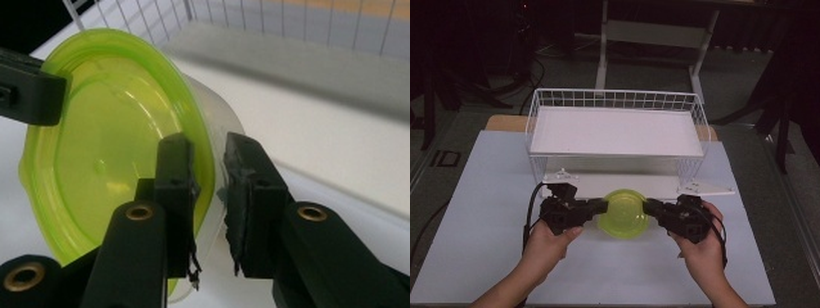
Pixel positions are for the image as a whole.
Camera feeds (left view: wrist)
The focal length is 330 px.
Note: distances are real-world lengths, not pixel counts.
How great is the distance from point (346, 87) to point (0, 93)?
0.290m

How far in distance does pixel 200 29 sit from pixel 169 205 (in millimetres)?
393

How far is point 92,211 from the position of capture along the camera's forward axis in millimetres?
157

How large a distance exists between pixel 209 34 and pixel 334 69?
0.525 ft

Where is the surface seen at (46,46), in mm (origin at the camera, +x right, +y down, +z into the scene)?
(-263, -178, 521)

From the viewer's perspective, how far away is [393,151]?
27.2cm

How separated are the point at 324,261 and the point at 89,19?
58.6 cm

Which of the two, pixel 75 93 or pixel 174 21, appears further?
pixel 174 21

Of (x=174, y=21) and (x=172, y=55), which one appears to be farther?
(x=174, y=21)

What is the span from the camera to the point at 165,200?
74mm

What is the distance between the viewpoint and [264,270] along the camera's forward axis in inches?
3.20

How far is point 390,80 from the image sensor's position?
1.034 feet

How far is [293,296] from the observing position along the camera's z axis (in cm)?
7.2

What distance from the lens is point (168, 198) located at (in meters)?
0.074

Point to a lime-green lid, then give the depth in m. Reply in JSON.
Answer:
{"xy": [101, 153], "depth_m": 0.141}

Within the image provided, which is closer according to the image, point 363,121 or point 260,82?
point 363,121

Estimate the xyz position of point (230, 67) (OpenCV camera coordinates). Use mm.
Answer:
(28, -96, 370)

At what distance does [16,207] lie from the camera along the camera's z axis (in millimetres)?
327
